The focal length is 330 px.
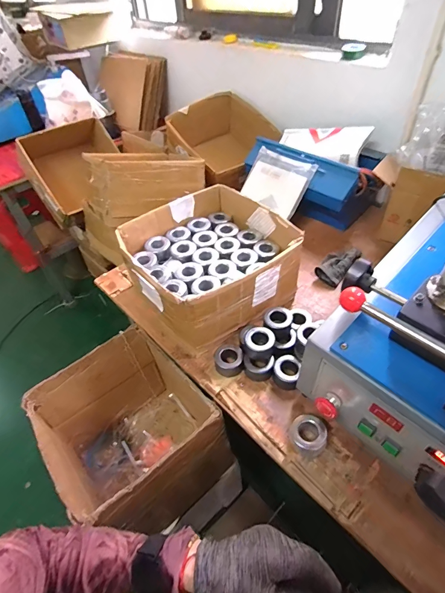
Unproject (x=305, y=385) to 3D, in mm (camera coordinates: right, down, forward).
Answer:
(150, 163, 607)

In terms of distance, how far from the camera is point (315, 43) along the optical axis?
105.4 cm

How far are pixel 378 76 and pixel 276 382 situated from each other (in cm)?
86.0

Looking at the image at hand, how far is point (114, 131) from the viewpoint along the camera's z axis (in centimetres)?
168.2

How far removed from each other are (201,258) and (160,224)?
154mm

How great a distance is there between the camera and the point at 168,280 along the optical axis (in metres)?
0.752

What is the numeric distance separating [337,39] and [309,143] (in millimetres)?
354

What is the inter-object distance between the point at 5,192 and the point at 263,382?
1.296 metres

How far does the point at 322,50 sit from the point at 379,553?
125.1 cm

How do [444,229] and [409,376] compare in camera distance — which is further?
[444,229]

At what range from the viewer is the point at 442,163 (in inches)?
31.42

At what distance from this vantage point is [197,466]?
0.727 meters

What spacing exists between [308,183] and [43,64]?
1.579 metres

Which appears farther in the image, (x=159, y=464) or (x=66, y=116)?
(x=66, y=116)

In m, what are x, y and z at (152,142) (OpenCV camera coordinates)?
(-0.321, -0.711, 1.542)

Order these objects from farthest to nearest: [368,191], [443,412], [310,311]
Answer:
[368,191], [310,311], [443,412]

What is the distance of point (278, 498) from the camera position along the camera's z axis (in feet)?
3.416

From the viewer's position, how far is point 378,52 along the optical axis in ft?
3.058

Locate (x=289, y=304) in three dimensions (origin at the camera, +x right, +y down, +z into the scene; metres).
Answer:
(0.167, 0.020, 0.832)

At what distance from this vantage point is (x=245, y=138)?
4.518 feet

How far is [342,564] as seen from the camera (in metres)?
0.906

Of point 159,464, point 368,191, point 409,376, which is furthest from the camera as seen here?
point 368,191

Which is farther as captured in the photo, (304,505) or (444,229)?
(304,505)
